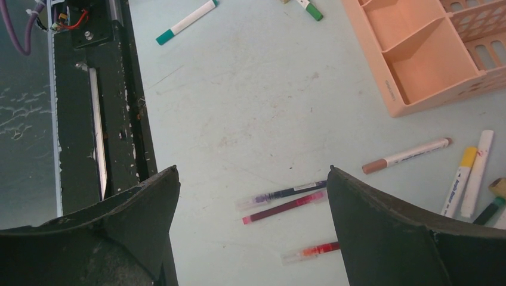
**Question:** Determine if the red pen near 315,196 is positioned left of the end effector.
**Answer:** nope

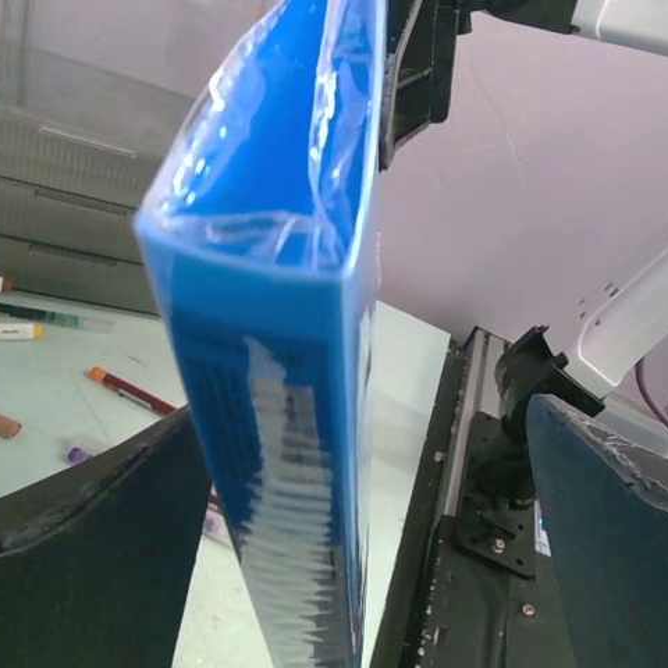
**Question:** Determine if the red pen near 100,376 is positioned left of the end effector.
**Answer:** yep

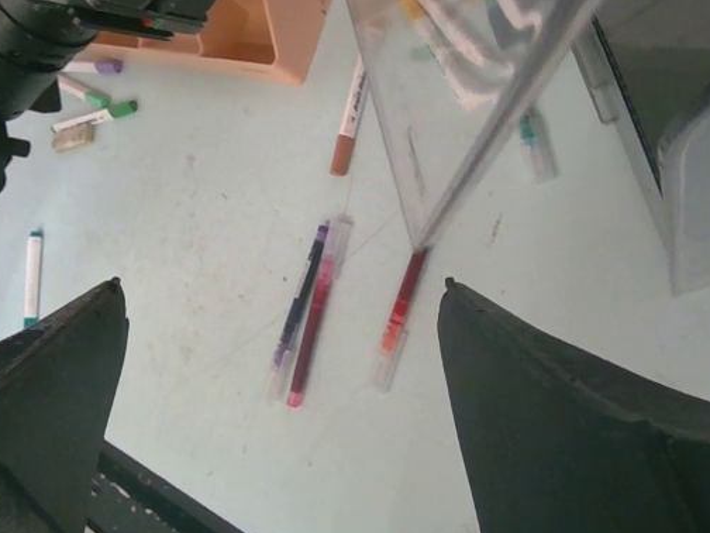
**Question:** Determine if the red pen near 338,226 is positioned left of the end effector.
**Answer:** nope

